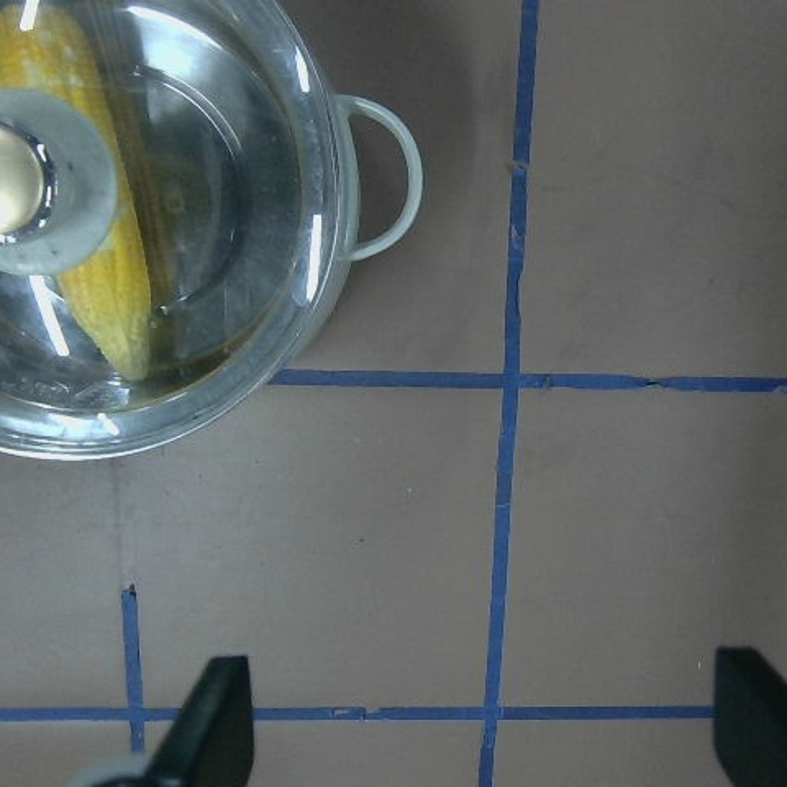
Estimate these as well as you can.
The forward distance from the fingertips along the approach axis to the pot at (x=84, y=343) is 9 inches.
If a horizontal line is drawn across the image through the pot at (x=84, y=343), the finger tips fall below it.
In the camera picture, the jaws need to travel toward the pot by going up.
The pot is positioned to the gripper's left.
